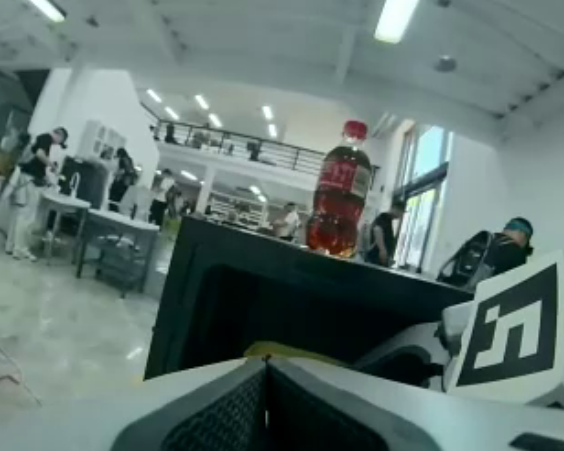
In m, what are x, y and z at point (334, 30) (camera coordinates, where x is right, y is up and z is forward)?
(0.485, 1.696, 2.113)

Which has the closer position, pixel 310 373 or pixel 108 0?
pixel 310 373

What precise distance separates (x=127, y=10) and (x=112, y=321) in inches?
119.05

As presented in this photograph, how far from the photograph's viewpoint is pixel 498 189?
2552 mm

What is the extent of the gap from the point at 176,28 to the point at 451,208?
3.81m

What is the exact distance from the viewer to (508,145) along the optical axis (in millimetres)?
2502

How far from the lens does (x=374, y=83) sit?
2677mm

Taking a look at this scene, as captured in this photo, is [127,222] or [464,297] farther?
[127,222]

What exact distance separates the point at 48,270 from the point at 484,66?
4702 millimetres

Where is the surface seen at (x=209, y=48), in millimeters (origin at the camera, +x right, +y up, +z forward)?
(-780, 1992, 2712)

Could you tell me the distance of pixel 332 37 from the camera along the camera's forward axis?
7.298 feet

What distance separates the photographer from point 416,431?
0.06 m

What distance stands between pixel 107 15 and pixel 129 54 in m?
0.61

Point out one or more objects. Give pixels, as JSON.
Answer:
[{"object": "fridge", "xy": [249, 296]}]

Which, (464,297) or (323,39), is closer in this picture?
(464,297)

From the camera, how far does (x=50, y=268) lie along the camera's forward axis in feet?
7.93

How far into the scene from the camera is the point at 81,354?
1407 millimetres

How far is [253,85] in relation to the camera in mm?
2792
